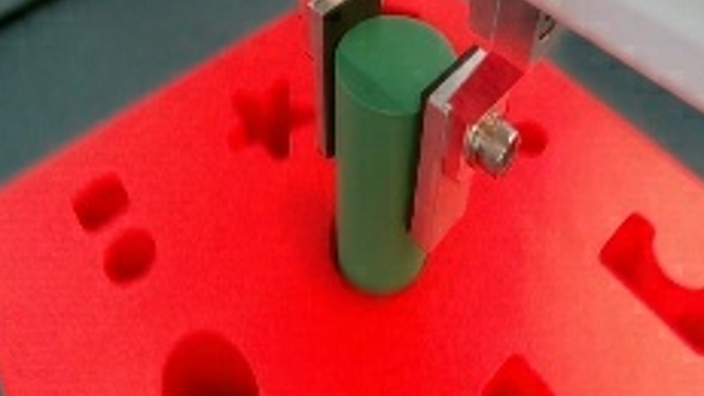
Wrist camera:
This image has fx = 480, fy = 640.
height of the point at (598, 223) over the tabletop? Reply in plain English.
Its height is 5.0 centimetres.
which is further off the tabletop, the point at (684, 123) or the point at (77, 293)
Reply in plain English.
It's the point at (77, 293).
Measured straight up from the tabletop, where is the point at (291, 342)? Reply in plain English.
Its height is 4.9 centimetres.
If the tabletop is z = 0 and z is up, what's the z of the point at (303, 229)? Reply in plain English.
It's 4.9 centimetres up.
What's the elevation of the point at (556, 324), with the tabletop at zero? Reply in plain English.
Its height is 5.0 centimetres.
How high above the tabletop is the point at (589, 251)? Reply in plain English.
It's 5.0 centimetres up.
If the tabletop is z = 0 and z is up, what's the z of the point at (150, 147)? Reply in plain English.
It's 4.9 centimetres up.
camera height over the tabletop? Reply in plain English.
It's 18.4 centimetres up.
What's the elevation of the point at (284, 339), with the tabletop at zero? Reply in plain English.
It's 5.0 centimetres up.
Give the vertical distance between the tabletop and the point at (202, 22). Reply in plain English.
Its height is 0.0 centimetres.
